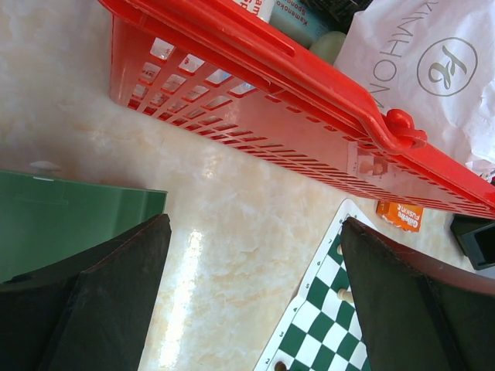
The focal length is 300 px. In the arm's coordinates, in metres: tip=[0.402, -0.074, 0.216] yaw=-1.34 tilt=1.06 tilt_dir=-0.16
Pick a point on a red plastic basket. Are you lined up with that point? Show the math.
Red plastic basket: pixel (275, 123)
Spot straight below the gripper: (150, 215)
Gap right in the picture ≈ 0.043 m
Gap up in the picture ≈ 0.066 m
Picture right, in the arm's axes = (cos(yaw), sin(yaw)) = (cos(-1.34), sin(-1.34)) = (0.229, -0.973)
Picture up, in the arm's axes = (-sin(yaw), cos(yaw)) = (0.973, 0.229)
Move = gap right * picture right + gap up * picture up = 0.043 * (0.229, -0.973) + 0.066 * (0.973, 0.229) = (0.074, -0.027) m
Target = tip + move = (0.402, -0.074) + (0.074, -0.027) = (0.476, -0.101) m
Distance to move = sqrt(0.074^2 + (-0.027)^2) = 0.079 m
Lined up (within 0.02 m)? 0.079 >= 0.02, so no
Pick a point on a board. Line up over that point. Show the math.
Board: pixel (317, 336)
Spot straight below the gripper: (150, 215)
Gap right in the picture ≈ 0.242 m
Gap up in the picture ≈ -0.182 m
Picture right, in the arm's axes = (cos(yaw), sin(yaw)) = (cos(-1.34), sin(-1.34)) = (0.229, -0.973)
Picture up, in the arm's axes = (-sin(yaw), cos(yaw)) = (0.973, 0.229)
Move = gap right * picture right + gap up * picture up = 0.242 * (0.229, -0.973) + (-0.182) * (0.973, 0.229) = (-0.122, -0.277) m
Target = tip + move = (0.402, -0.074) + (-0.122, -0.277) = (0.280, -0.351) m
Distance to move = sqrt((-0.122)^2 + (-0.277)^2) = 0.303 m
Already lined up (within 0.02 m)? 0.303 >= 0.02, so no
